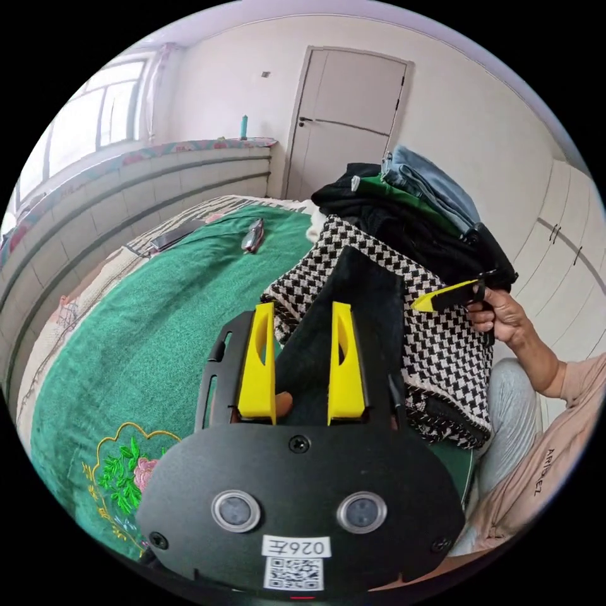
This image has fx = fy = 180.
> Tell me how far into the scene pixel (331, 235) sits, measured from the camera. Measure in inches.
13.1in
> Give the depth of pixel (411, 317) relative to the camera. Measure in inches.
11.1in
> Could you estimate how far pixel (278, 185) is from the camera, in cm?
183.9cm
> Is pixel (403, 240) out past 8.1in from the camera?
yes
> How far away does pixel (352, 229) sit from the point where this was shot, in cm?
32.7cm
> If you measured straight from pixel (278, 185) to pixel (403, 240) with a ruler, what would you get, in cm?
208.3cm
